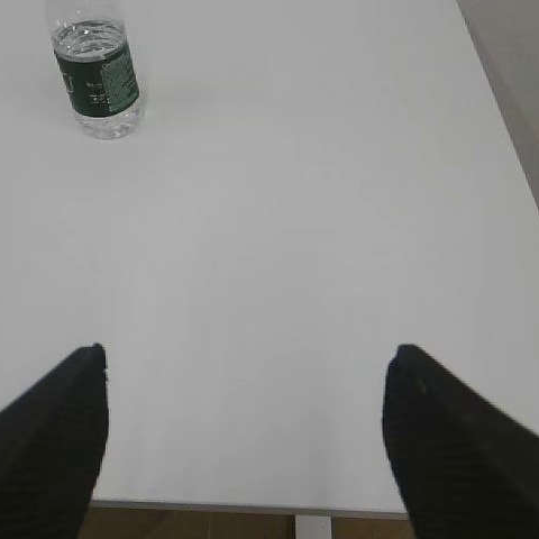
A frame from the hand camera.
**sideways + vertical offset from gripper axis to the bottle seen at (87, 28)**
114 mm left, 51 mm up.

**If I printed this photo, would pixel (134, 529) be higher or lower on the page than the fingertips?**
Lower.

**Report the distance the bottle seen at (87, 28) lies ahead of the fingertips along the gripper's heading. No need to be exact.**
365 mm.

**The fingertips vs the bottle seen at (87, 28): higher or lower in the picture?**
Lower.

